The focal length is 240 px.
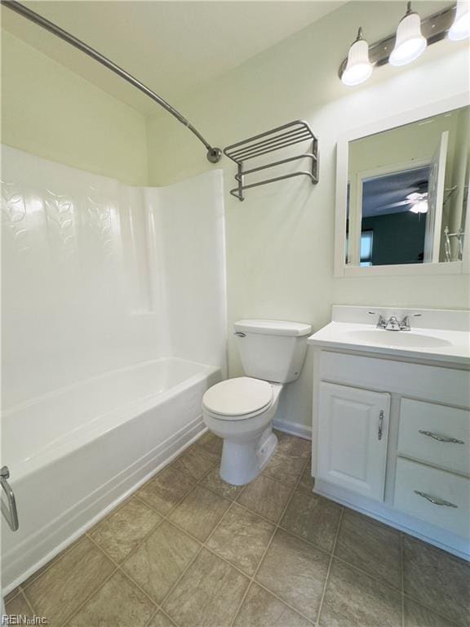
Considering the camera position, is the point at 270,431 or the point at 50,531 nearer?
the point at 50,531

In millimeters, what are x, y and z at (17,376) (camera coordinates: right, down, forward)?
(-1252, 364, 1410)

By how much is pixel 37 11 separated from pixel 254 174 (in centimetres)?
135

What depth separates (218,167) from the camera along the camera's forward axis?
68.9 inches

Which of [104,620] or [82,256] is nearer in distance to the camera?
[104,620]

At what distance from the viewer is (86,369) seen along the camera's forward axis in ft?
5.69

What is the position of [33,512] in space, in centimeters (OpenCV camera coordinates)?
(-78, 76, 94)

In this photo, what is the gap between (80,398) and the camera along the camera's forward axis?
1657 mm

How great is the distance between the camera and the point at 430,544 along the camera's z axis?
0.99 meters

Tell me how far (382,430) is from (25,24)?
2.62 meters

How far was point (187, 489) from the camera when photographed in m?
1.28

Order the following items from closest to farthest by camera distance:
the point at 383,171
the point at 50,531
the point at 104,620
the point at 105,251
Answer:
1. the point at 104,620
2. the point at 50,531
3. the point at 383,171
4. the point at 105,251

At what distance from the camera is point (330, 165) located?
136cm

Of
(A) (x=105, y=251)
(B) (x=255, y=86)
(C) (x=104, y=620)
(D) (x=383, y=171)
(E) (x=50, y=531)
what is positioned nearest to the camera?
(C) (x=104, y=620)

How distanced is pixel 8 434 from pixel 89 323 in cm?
74

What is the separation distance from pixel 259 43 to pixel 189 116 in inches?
24.6

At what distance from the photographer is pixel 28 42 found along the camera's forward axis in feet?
4.57

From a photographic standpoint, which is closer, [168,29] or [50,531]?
[50,531]

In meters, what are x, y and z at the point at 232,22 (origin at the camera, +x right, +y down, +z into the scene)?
(-0.02, -1.55, 1.31)

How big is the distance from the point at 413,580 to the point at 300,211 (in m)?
1.70

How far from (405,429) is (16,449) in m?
1.92

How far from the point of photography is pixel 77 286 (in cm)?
167

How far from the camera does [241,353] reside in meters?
1.62
